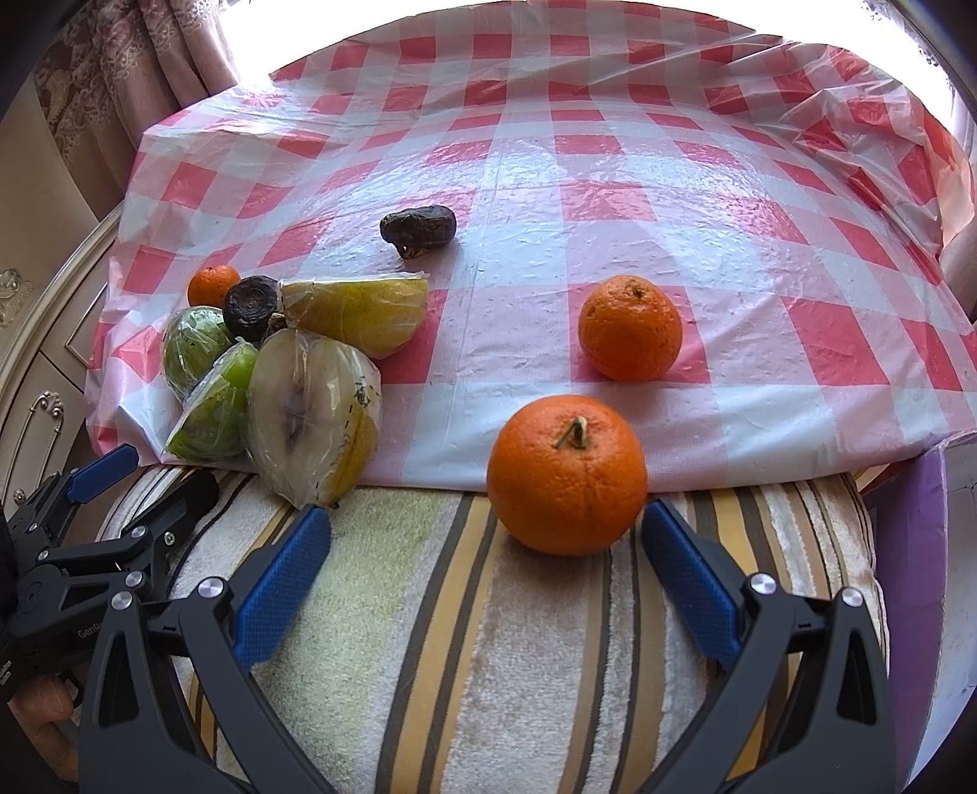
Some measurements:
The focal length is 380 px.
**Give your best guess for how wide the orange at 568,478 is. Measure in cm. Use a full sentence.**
The true width of the orange at 568,478 is 4.1 cm.

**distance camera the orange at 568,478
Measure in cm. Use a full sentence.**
The z-distance from the camera to the orange at 568,478 is 8.5 cm.

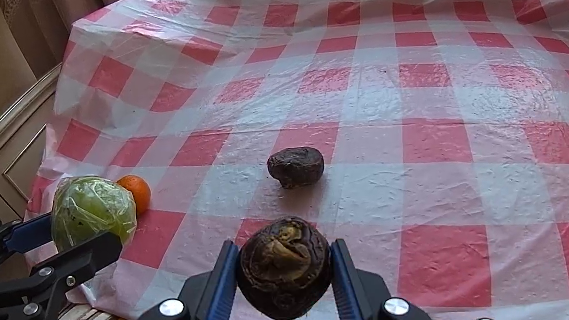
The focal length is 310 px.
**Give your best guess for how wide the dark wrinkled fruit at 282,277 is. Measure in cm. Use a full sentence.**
The true width of the dark wrinkled fruit at 282,277 is 3.8 cm.

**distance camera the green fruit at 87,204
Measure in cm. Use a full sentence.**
The z-distance from the camera to the green fruit at 87,204 is 14.3 cm.

